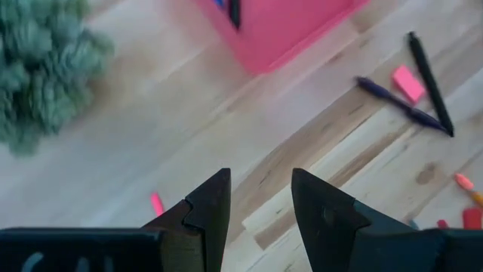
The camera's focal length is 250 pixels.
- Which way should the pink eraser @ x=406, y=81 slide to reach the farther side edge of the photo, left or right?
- Left.
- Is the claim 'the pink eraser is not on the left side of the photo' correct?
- Yes.
